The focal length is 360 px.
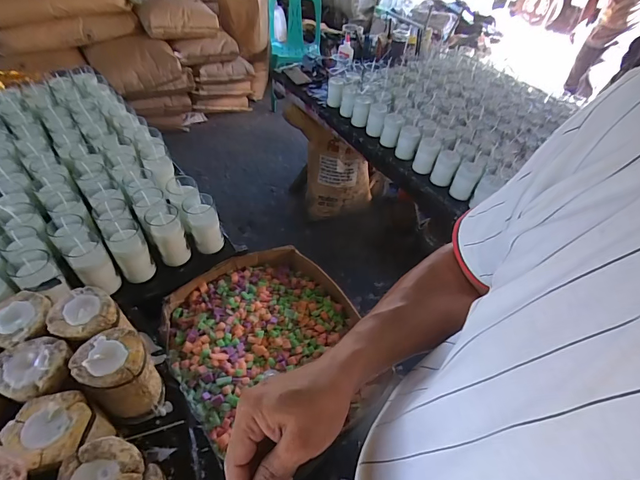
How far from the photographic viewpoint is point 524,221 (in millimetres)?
257

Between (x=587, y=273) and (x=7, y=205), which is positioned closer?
(x=587, y=273)

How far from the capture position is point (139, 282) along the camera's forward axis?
76.4 cm

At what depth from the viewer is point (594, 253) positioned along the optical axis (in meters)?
0.197

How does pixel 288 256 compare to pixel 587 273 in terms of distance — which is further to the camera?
pixel 288 256

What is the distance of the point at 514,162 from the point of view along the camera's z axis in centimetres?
105.6

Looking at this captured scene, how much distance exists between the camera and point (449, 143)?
3.653ft

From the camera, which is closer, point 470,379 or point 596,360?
point 596,360

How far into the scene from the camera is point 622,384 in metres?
0.164

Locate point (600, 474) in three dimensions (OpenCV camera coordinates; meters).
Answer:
(0.128, 0.107, 0.164)

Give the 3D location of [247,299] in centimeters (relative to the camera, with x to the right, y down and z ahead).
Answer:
(-16.9, 14.0, 83.9)

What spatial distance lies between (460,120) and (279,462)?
121.2 cm

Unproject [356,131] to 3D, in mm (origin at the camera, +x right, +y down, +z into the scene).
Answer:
(135, -406, 1338)

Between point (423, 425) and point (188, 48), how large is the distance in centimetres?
232.6

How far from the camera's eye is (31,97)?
1.006m

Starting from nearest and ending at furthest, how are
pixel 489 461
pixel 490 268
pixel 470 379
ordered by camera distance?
pixel 489 461 → pixel 470 379 → pixel 490 268

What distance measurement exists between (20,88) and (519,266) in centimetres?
135.5

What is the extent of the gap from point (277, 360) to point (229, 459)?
1.647 feet

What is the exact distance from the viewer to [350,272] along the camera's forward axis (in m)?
1.688

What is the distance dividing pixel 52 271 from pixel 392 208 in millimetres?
1483

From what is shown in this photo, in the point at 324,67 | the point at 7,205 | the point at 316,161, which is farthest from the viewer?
the point at 316,161

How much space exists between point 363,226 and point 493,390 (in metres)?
1.675

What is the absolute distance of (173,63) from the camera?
1.886 m
